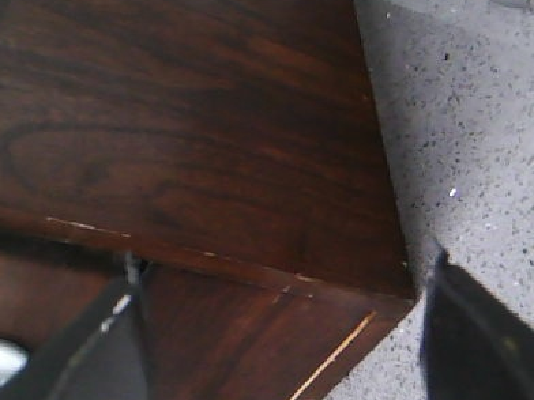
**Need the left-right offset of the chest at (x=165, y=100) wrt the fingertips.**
left by 49 millimetres

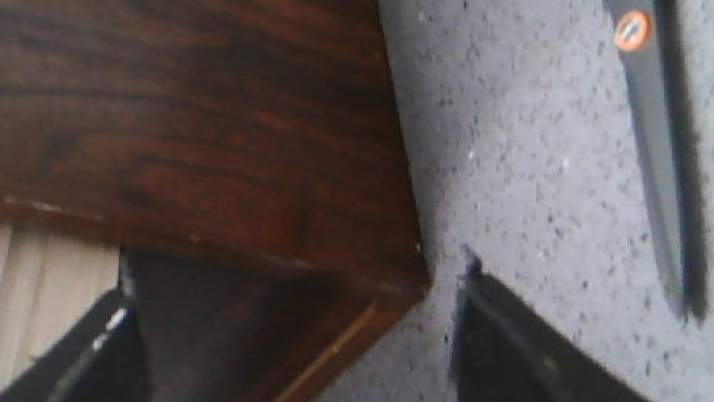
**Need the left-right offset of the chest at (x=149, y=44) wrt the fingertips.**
left by 55 millimetres

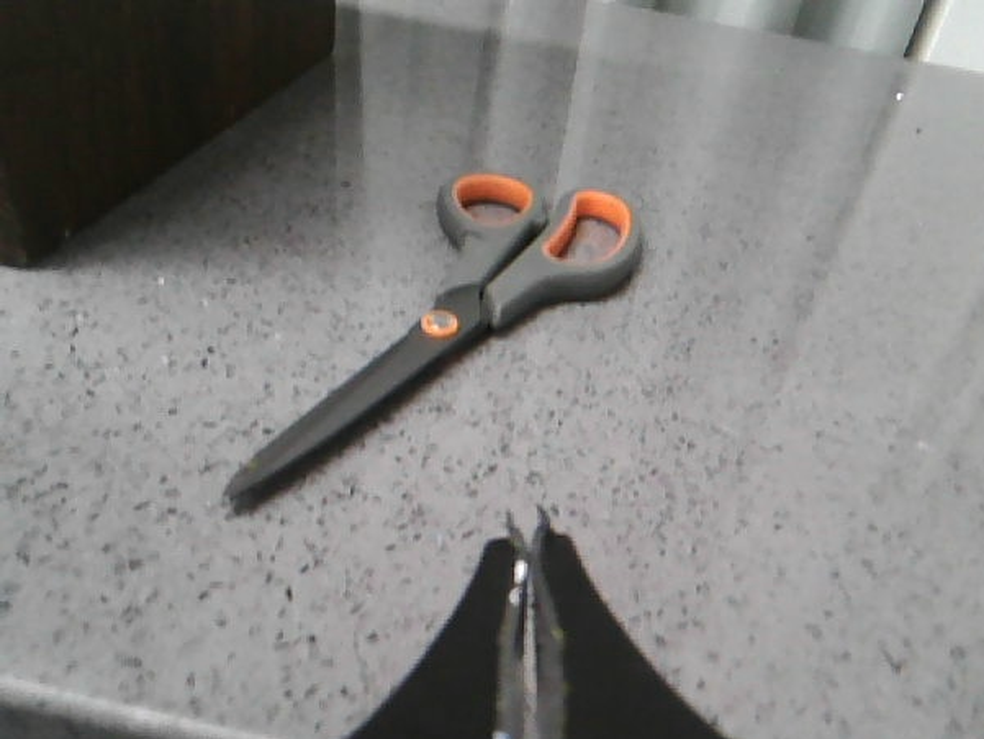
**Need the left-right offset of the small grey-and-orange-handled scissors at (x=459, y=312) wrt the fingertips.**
left by 19 millimetres

